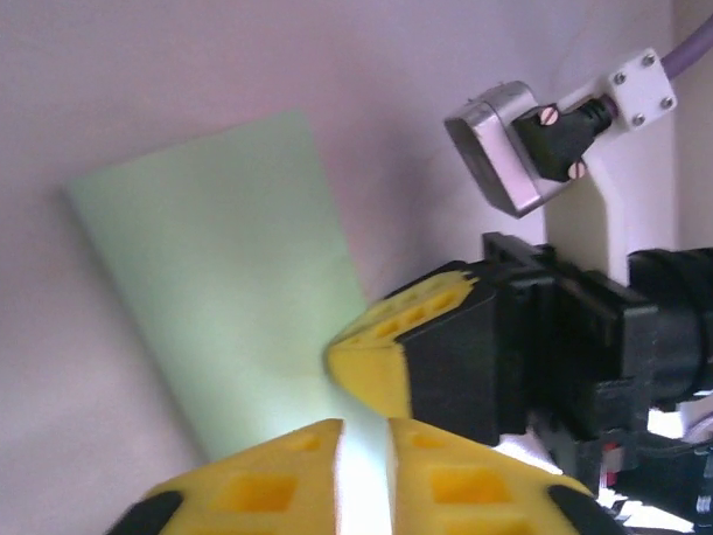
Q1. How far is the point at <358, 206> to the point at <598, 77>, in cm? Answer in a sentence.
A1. They're about 9.7 centimeters apart.

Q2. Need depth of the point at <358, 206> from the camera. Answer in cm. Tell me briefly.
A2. Roughly 19.5 centimeters from the viewpoint.

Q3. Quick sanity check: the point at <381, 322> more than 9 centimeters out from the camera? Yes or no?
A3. Yes.

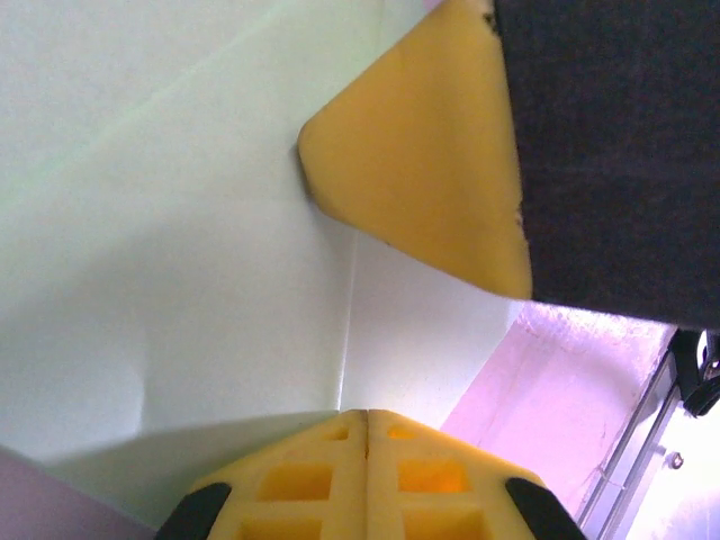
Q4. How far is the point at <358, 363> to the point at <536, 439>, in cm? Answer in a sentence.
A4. They're about 8.9 centimeters apart.

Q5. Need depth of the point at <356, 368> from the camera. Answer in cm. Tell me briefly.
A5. Roughly 9.3 centimeters from the viewpoint.

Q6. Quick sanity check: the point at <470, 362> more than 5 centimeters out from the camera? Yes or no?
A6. Yes.

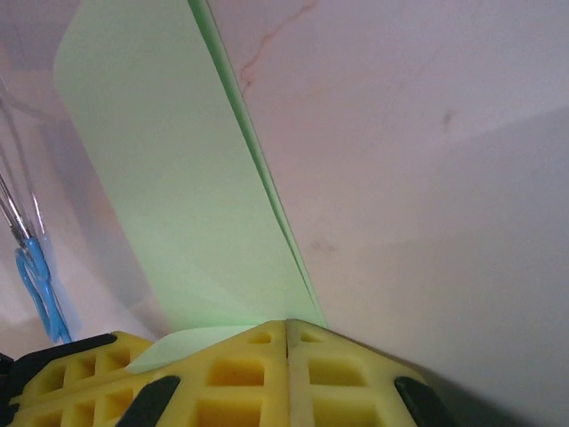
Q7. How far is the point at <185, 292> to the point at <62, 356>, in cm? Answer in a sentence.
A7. They're about 6.4 centimeters apart.

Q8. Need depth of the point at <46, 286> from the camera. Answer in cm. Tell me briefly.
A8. Roughly 37.9 centimeters from the viewpoint.

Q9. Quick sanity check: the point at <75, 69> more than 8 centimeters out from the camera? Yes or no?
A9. Yes.

